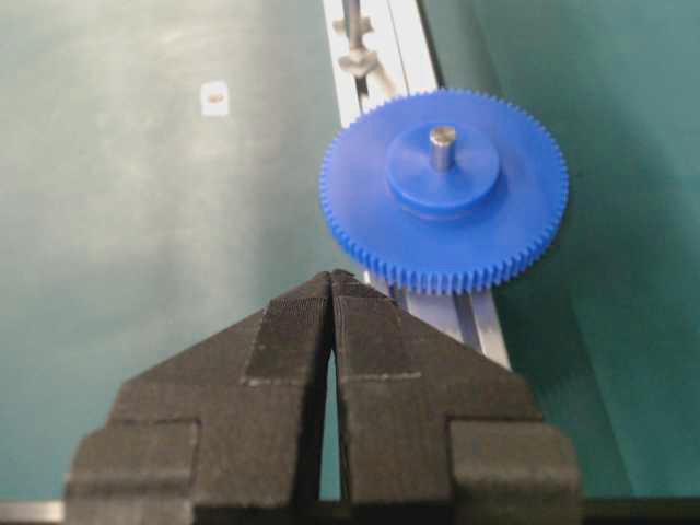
Say the depth of the surface at (214, 187).
A. 0.424 meters B. 0.273 meters
Answer: A
Say the depth of the surface at (446, 236).
A. 0.325 meters B. 0.216 meters
Answer: A
What's the spatial distance between the surface at (156, 352) and the surface at (273, 253)?
A. 0.082 meters B. 0.167 meters C. 0.341 meters
Answer: A
The surface at (656, 291) vs the surface at (241, 181): is the first one nearer the camera?
A. Yes B. No
Answer: A
For this image, determine the depth of the surface at (273, 253).
A. 0.221 meters B. 0.394 meters
Answer: B
